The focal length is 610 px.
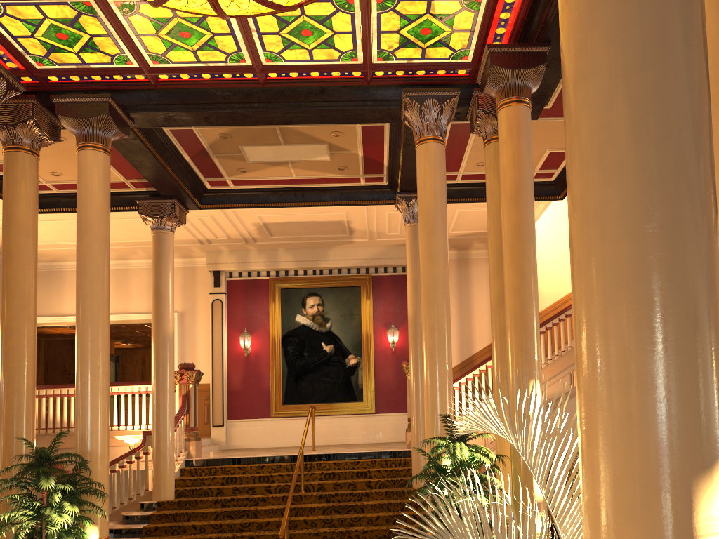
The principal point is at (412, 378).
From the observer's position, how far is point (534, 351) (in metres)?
6.22

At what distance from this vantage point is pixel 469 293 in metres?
15.6

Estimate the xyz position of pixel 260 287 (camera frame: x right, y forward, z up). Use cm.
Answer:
(-366, 1510, 225)

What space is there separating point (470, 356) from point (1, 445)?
10.7 metres

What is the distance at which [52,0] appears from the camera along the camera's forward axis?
5.69 m

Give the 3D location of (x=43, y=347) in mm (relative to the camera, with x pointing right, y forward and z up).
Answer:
(-10283, 17204, 879)

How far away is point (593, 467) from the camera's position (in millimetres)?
1456

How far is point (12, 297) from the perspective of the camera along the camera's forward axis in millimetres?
6837

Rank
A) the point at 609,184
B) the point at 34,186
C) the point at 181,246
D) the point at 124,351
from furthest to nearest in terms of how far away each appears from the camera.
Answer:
1. the point at 124,351
2. the point at 181,246
3. the point at 34,186
4. the point at 609,184

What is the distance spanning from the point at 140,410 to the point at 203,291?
23.0 feet

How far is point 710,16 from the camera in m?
2.42

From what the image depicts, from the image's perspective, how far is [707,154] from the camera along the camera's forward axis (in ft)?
4.68

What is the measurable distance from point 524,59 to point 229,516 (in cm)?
746

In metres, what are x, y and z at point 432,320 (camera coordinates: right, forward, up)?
(0.28, 7.02, 0.67)

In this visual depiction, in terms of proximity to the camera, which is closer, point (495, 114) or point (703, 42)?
point (703, 42)

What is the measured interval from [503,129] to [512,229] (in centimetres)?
109

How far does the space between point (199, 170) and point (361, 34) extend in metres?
4.39

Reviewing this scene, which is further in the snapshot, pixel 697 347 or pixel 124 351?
pixel 124 351

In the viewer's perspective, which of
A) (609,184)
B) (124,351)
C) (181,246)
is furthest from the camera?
(124,351)

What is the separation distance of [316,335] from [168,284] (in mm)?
5225

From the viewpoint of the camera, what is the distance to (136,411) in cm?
1127

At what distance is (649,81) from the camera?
4.60 feet
